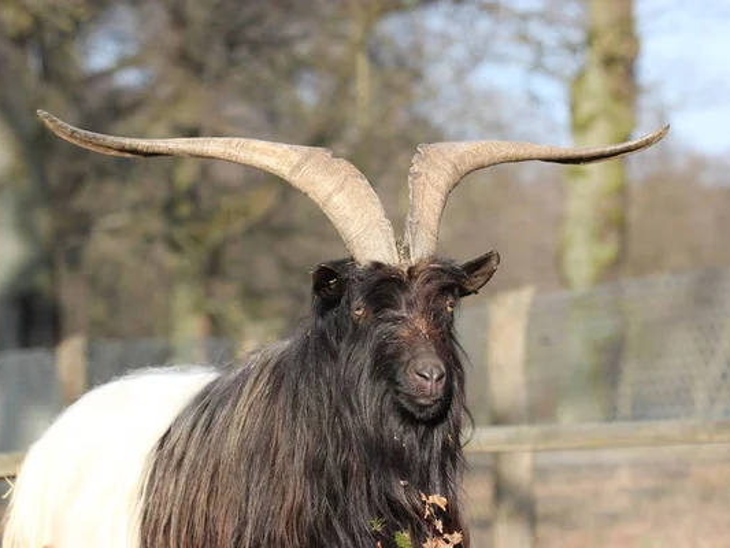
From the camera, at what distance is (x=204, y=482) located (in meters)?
9.95

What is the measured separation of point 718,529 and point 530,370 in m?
5.47

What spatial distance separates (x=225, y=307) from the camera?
4455cm

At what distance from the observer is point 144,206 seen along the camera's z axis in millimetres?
45184

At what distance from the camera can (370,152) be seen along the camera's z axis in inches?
1565

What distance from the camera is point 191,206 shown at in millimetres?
43052

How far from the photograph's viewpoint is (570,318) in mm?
22473

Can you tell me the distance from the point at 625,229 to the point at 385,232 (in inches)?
774

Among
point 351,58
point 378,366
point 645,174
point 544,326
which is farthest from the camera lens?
point 645,174

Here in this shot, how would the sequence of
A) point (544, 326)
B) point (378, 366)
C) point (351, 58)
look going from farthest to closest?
point (351, 58), point (544, 326), point (378, 366)

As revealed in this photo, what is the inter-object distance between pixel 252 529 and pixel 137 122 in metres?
30.7

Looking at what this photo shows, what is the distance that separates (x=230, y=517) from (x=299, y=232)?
36176 millimetres

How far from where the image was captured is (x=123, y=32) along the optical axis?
4050cm

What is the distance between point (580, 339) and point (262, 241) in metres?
27.2

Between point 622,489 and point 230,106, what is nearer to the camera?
point 622,489

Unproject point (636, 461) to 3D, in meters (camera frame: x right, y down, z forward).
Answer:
(2.69, 1.85, 25.11)

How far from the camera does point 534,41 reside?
1114 inches

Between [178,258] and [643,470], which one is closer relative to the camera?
[643,470]

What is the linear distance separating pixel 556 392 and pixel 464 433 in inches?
427

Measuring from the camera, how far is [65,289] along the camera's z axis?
5620 centimetres

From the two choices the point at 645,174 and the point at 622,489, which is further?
the point at 645,174

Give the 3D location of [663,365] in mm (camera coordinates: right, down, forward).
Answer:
(2669, 814, 22623)

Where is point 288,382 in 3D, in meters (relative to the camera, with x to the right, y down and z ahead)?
(-0.30, 0.42, 9.79)
